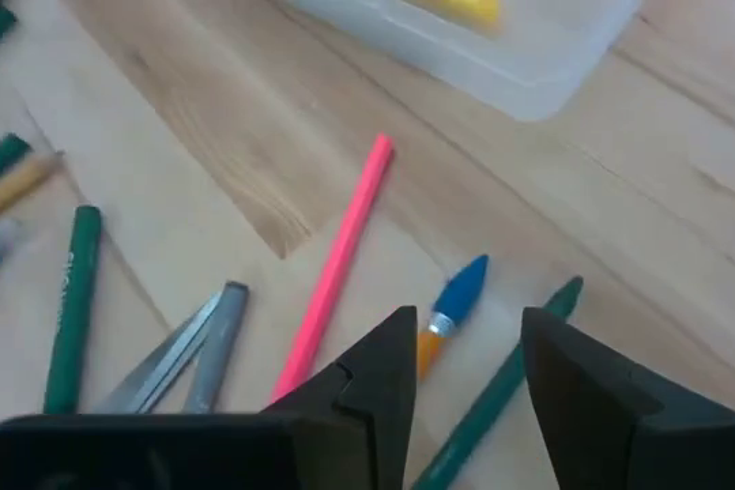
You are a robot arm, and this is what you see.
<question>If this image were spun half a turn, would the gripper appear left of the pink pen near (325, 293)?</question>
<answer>yes</answer>
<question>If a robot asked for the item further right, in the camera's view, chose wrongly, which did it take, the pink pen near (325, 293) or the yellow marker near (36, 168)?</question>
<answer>the yellow marker</answer>
